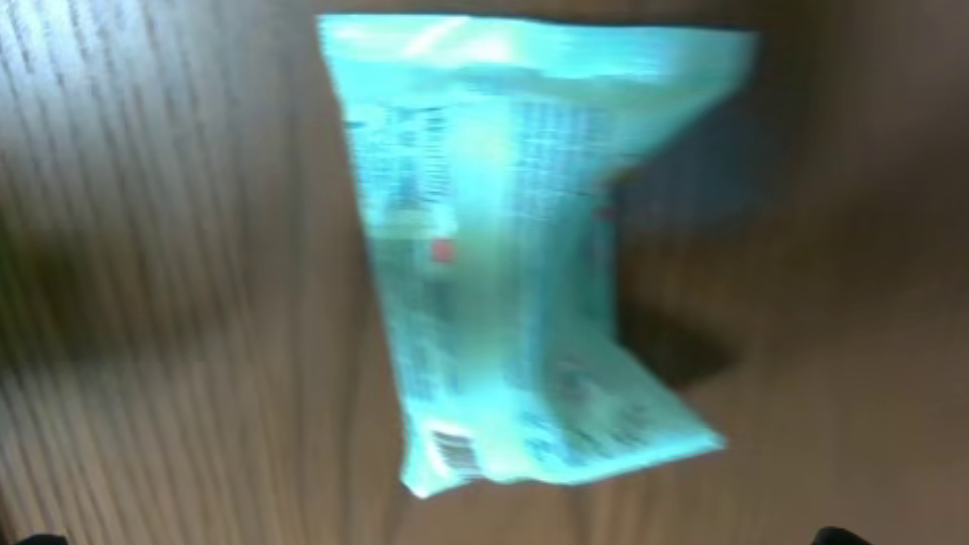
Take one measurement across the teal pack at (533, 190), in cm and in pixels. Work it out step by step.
True size ≈ 10.3 cm
Endpoints: (525, 480), (538, 22)
Apparent size = √((538 - 525)² + (480 - 22)²) = 458 px
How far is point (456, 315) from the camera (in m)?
0.147
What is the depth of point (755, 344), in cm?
19.7
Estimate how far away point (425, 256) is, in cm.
14.6
